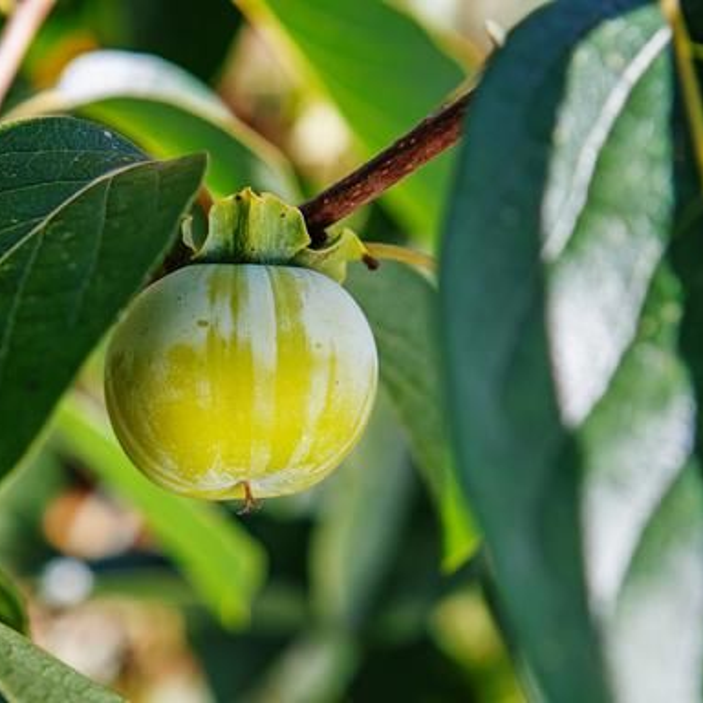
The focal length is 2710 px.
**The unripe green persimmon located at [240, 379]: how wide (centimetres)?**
About 4.6 centimetres.

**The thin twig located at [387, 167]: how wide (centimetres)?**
About 0.6 centimetres.

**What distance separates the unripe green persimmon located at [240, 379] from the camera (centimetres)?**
That's 45.4 centimetres.

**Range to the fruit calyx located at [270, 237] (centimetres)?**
Depth: 47.5 centimetres.

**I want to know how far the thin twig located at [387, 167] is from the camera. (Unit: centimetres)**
46.0 centimetres from the camera.

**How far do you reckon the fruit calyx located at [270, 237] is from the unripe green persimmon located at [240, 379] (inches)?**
It's about 1.3 inches.

